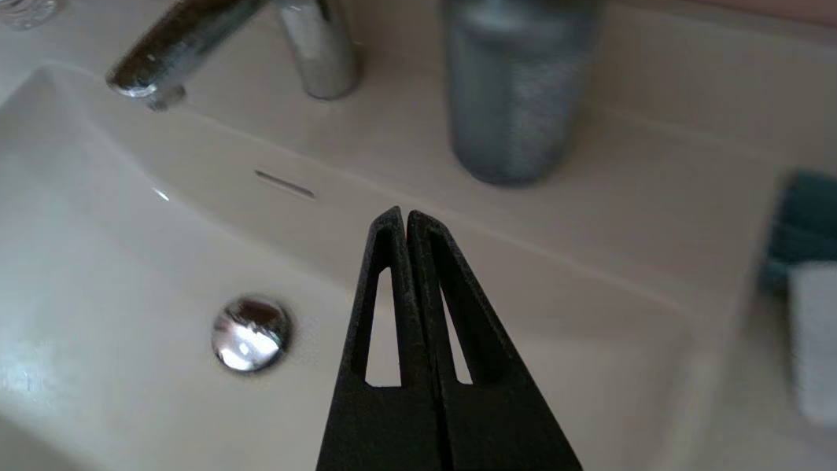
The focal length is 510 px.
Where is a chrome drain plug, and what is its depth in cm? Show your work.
Pixel: (253, 325)
Edges: (221, 362), (279, 304)
Size in the image = √((279 − 221)² + (362 − 304)²) = 82 px
True size ≈ 6.7 cm
Depth = focal length × true size / size in the image = 510 × 6.7 / 82 = 41.7 cm
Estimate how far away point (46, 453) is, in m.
0.407
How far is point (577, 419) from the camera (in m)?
0.291
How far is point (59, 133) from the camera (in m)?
0.520
